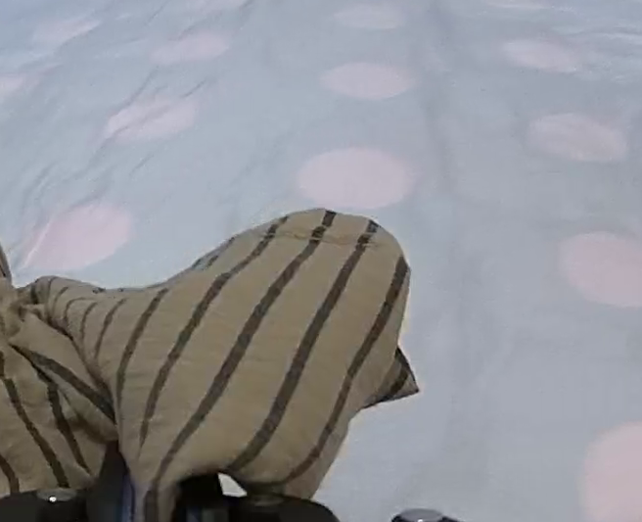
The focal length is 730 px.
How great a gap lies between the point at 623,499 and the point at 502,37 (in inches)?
18.76

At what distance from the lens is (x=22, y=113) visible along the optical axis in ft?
1.91

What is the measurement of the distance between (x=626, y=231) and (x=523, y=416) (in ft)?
0.54

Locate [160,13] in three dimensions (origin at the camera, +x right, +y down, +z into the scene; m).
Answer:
(-0.163, -0.267, 0.752)

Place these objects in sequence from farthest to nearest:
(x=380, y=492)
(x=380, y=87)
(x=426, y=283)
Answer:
(x=380, y=87) > (x=426, y=283) > (x=380, y=492)

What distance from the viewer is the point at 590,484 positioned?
0.30m

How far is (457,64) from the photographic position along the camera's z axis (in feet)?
2.01

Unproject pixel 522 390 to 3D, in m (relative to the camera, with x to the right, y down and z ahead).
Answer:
(0.097, 0.060, 0.341)

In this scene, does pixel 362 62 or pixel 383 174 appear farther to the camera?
pixel 362 62

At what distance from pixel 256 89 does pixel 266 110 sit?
0.125 ft

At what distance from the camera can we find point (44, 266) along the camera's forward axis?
419 millimetres

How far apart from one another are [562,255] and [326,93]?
0.24m

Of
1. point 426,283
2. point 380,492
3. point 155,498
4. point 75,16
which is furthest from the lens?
point 75,16

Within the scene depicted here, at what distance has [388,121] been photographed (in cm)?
53.8

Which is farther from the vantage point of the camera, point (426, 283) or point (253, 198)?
point (253, 198)

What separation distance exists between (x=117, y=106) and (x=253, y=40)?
157 millimetres

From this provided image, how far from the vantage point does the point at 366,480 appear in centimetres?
30.5

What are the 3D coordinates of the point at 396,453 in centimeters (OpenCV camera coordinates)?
(3.5, 8.3, 31.6)

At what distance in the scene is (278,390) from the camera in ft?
0.40

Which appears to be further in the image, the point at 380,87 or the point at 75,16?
the point at 75,16

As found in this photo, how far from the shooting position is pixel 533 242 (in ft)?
1.39

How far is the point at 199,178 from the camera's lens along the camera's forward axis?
1.594ft

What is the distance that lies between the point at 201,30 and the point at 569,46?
1.157 ft
